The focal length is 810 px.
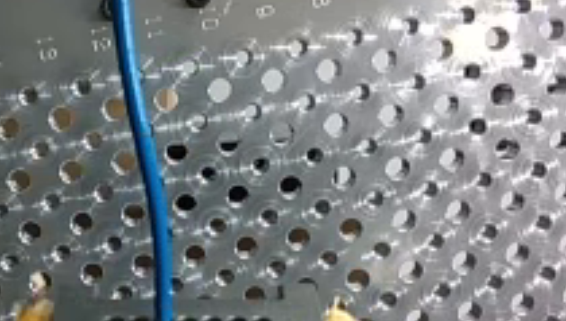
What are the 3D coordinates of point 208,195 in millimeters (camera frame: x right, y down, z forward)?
(-28, 13, 303)

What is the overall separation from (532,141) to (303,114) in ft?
0.279

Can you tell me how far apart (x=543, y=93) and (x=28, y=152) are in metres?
0.190

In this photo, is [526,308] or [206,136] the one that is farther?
[526,308]

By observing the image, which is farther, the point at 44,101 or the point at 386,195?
the point at 386,195

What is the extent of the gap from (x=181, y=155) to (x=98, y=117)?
0.114ft

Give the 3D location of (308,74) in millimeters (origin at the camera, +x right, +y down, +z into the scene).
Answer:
(9, -31, 302)

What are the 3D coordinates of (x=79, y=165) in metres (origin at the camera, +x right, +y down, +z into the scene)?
(-0.076, 0.002, 0.298)

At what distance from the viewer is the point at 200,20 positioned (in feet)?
0.967

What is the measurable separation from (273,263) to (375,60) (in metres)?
0.084

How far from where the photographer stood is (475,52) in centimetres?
30.9

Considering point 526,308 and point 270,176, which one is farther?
point 526,308

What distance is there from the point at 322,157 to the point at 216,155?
0.039 m

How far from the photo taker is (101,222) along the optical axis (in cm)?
29.9

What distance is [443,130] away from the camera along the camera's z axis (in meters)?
0.311

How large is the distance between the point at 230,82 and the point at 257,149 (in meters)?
0.027

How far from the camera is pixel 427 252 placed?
0.316 metres

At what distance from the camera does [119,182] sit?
298 mm

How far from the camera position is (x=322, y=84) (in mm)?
303

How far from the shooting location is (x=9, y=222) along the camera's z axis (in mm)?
294

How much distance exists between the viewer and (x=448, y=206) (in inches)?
12.48
